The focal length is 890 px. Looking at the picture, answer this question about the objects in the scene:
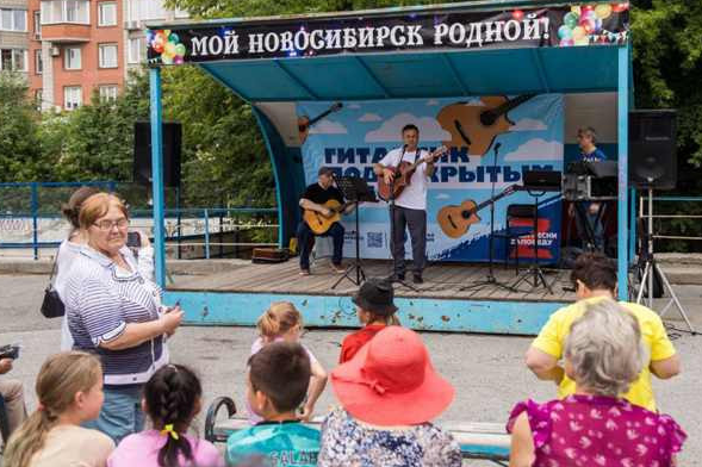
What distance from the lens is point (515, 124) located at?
11.4m

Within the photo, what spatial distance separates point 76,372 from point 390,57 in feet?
25.9

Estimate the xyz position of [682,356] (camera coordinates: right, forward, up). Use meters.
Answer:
(2.92, 7.75, -1.09)

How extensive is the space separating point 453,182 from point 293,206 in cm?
277

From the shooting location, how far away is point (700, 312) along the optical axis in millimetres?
9976

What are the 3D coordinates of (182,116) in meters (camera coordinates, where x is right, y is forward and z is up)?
(-3.36, 17.86, 2.35)

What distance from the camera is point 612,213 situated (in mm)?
10717

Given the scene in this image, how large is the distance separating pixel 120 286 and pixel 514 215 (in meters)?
7.55

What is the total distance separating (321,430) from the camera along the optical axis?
3073 mm

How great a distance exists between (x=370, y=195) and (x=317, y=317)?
1572mm

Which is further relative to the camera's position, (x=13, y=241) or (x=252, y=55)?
(x=13, y=241)

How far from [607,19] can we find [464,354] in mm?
3228

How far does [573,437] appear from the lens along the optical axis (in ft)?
8.69

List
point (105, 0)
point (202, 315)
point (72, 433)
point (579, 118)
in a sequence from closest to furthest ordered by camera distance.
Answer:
1. point (72, 433)
2. point (202, 315)
3. point (579, 118)
4. point (105, 0)

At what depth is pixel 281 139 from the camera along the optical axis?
13.1 metres

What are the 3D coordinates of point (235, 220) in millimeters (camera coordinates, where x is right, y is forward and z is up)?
(-2364, 18260, 257)

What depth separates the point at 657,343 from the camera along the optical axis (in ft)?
11.7

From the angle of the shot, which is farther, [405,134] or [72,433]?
[405,134]

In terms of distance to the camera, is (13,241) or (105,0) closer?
(13,241)

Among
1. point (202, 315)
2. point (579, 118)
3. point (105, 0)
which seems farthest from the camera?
point (105, 0)

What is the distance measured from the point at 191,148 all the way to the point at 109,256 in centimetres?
1836

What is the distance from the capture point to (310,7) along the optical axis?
15397 millimetres

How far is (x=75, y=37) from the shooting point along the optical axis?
4722 cm
